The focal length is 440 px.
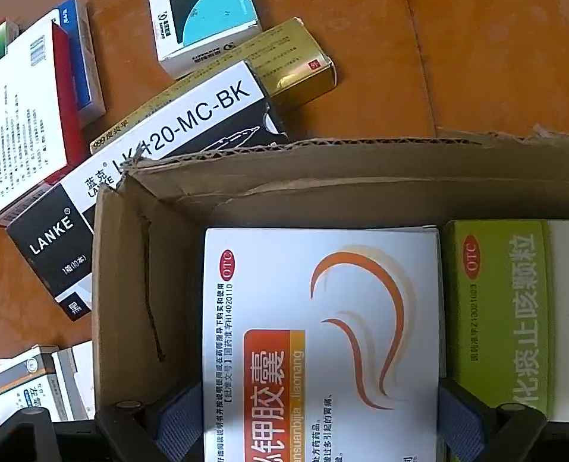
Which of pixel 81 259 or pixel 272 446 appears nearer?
pixel 272 446

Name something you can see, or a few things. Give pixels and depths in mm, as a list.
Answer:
- gold box (295, 63): 218 mm
- cardboard carton (277, 183): 140 mm

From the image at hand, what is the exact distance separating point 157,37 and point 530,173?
0.214 meters

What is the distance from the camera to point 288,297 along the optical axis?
0.133 meters

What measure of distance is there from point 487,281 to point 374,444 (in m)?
0.072

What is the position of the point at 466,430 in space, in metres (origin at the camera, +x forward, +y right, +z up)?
(0.097, 0.045, -0.050)

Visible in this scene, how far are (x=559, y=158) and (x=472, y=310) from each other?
0.066 m

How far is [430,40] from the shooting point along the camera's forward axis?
230 mm

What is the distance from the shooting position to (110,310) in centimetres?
12.5

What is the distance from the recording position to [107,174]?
0.196 m

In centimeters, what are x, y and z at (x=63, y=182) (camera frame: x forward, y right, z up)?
(19.7, -10.7, 2.6)

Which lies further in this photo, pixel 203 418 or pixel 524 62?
pixel 524 62

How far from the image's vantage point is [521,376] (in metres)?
0.140

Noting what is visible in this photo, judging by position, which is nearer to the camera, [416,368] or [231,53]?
[416,368]

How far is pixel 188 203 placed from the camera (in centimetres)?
15.3

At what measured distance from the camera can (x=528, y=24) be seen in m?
0.220

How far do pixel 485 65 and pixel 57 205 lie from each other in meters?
0.237

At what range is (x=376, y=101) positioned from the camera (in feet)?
0.752
